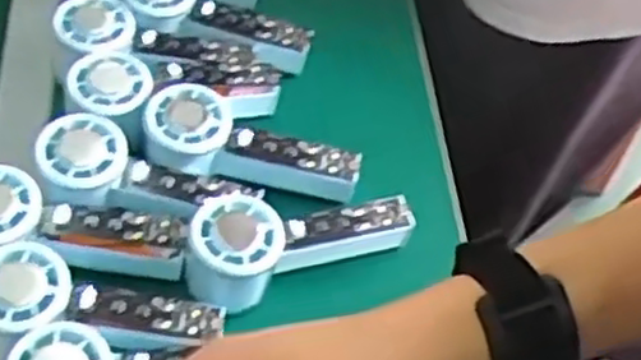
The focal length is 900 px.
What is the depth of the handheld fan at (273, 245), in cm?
58.1
